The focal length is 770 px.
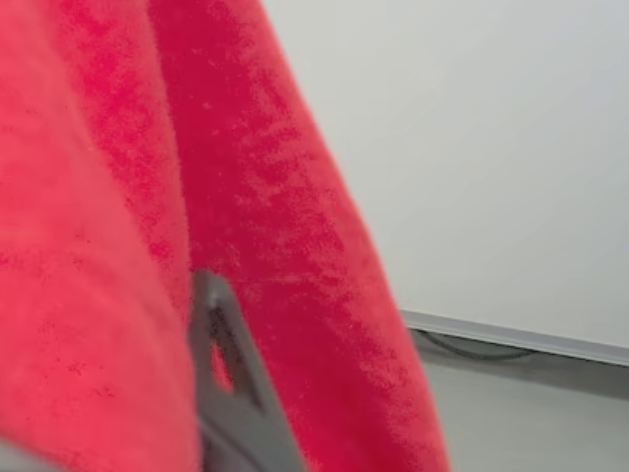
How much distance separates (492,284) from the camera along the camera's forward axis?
704 millimetres

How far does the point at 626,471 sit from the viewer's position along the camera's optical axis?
2.302 ft

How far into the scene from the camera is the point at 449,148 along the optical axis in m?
0.638

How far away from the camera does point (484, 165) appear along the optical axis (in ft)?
2.105

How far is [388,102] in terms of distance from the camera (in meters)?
0.626

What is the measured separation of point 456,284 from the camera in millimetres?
712

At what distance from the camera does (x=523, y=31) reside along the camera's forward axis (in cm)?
57.5

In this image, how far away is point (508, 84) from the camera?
1.962ft

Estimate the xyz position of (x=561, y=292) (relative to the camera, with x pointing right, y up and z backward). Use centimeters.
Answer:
(20.7, -4.8, -69.6)

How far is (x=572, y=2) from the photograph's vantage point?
1.826ft

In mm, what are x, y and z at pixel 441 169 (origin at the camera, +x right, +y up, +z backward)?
(100, 55, -650)
